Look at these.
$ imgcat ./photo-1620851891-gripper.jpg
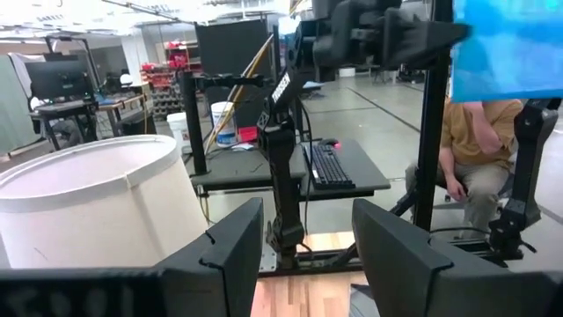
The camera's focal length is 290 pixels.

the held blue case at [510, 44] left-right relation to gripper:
right
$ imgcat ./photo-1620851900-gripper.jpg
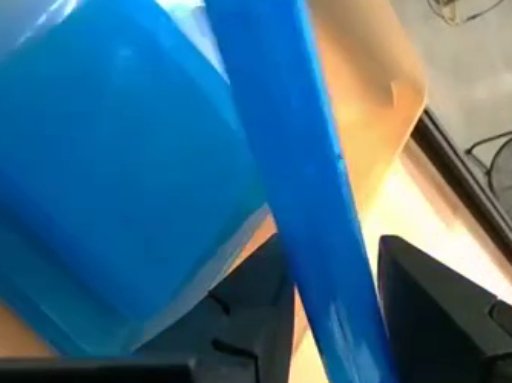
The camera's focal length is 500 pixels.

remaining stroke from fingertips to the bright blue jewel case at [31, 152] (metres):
0.047
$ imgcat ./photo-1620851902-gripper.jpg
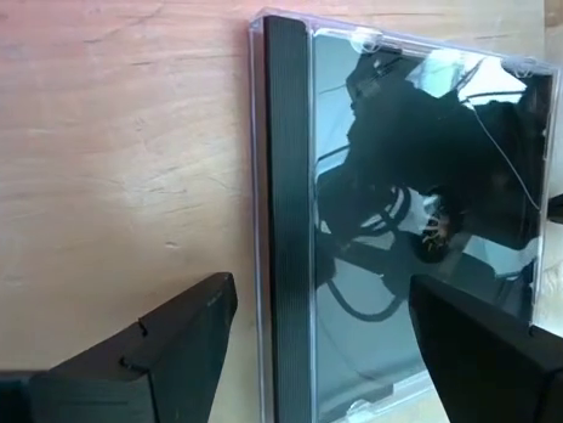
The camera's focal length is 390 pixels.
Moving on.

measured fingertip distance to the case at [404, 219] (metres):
0.045
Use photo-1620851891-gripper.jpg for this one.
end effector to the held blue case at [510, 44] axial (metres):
0.177
